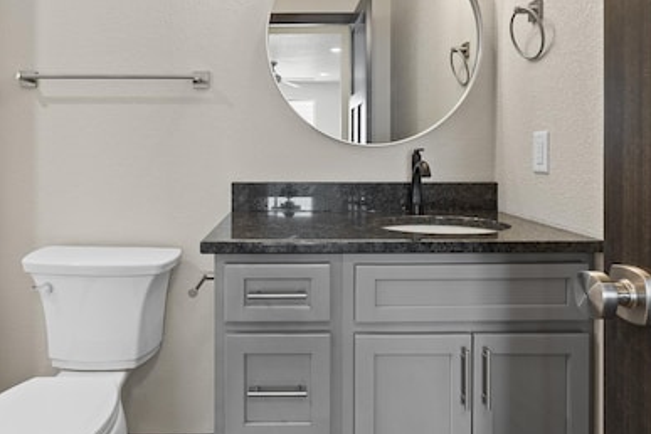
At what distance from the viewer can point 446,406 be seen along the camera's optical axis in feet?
4.52

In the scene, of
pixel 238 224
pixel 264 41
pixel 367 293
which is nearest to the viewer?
pixel 367 293

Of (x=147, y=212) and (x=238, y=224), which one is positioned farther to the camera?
(x=147, y=212)

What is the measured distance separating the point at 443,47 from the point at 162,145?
103 cm

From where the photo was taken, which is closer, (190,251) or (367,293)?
(367,293)

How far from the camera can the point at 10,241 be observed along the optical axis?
1.96 meters

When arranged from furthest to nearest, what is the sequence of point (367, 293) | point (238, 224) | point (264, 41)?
point (264, 41) → point (238, 224) → point (367, 293)

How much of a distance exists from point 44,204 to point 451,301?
1.40 meters

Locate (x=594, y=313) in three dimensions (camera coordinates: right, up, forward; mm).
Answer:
(304, -107, 684)

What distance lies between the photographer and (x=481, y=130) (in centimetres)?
203

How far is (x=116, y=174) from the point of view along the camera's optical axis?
6.39ft

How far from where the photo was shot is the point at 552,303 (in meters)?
1.39

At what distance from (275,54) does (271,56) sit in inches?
0.5

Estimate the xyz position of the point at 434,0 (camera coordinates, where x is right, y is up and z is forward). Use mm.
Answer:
(375, 747, 1955)

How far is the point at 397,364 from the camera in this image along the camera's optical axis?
137cm

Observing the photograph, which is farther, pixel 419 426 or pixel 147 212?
pixel 147 212

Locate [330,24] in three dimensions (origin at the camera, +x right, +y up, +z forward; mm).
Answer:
(16, 669, 1952)

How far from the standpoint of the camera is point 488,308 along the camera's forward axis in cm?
138

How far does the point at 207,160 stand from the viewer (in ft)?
6.45

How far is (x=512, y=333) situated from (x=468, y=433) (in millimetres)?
245

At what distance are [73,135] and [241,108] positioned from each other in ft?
1.93

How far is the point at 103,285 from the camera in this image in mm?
1692

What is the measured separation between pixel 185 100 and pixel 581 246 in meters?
1.30
